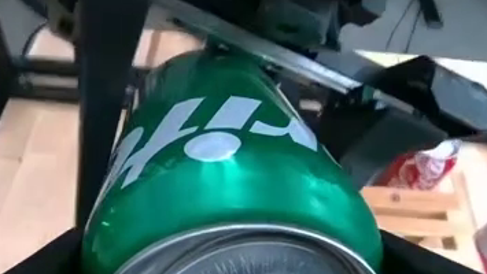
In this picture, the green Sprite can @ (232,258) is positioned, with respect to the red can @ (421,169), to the left.
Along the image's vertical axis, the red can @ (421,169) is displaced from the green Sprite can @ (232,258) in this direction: up.
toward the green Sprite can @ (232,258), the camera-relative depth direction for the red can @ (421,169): closer
